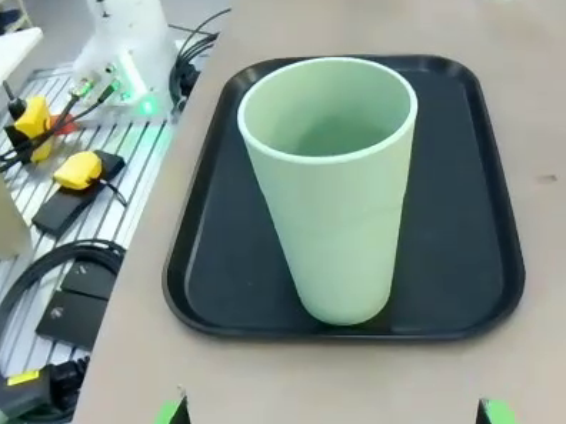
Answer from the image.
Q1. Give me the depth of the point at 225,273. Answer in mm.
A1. 386 millimetres

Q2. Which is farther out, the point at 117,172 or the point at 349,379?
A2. The point at 117,172

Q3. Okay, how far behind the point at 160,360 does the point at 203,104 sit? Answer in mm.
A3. 202 millimetres

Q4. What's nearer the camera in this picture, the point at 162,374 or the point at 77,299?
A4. The point at 162,374

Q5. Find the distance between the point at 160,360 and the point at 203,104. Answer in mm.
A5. 297 millimetres

